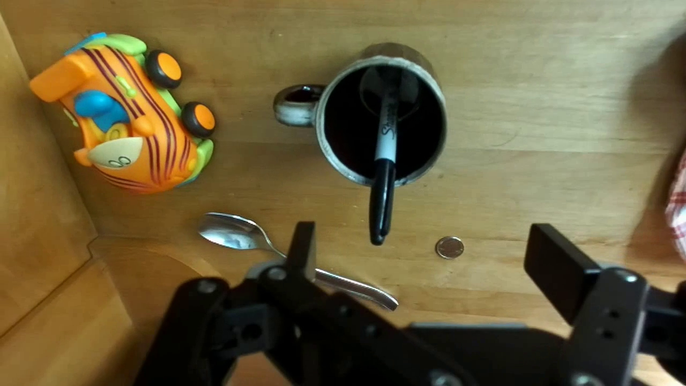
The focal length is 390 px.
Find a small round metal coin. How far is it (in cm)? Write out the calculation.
Pixel: (449, 246)
Edges: (435, 244), (463, 250)
Apparent span = sqrt((463 - 435)**2 + (250 - 244)**2) = 29 px
Real span ~ 2.6 cm
Distance from the camera = focal length * real span / apparent span = 390 * 2.6 / 29 = 35.0 cm
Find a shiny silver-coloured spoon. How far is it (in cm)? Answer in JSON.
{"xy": [231, 231], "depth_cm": 36.3}
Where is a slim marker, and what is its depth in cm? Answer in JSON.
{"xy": [384, 166], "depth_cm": 22.6}
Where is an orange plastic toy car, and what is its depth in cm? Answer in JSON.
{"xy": [141, 128], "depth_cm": 27.4}
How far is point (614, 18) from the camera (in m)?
0.248
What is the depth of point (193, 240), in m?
0.396
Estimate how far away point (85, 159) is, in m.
0.291
